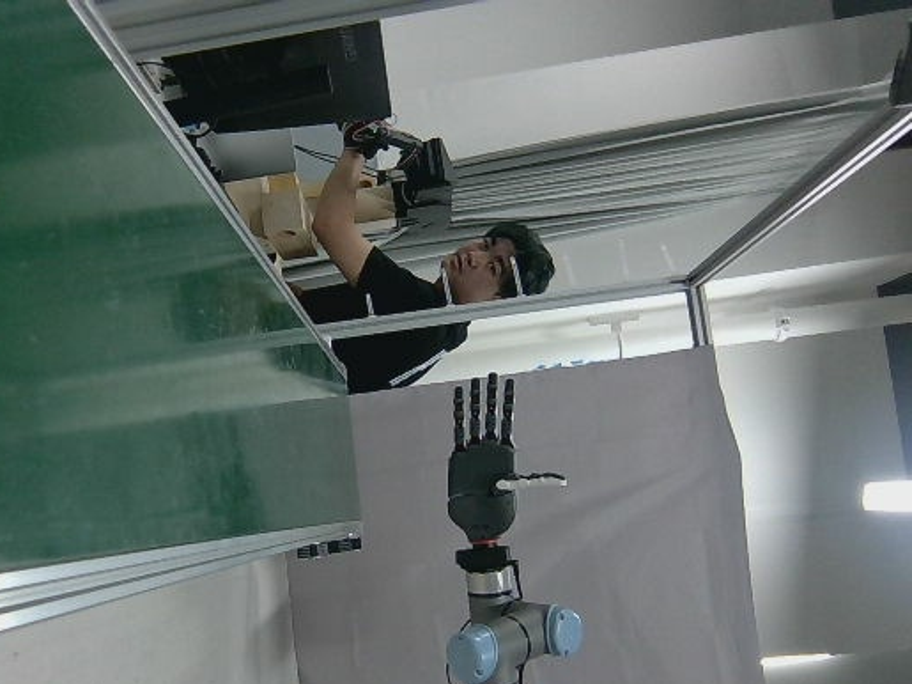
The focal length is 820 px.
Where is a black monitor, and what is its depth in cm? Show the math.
Pixel: (312, 78)
Edge pixels: (185, 95), (385, 68)
Apparent size = sqrt((385 - 185)^2 + (95 - 68)^2) = 202 px
Physical size: about 31.1 cm
Depth = focal length * physical size / apparent size = 820 * 31.1 / 202 = 126.2 cm
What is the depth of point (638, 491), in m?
1.662
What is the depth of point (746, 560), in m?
1.628
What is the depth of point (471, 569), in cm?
130.9
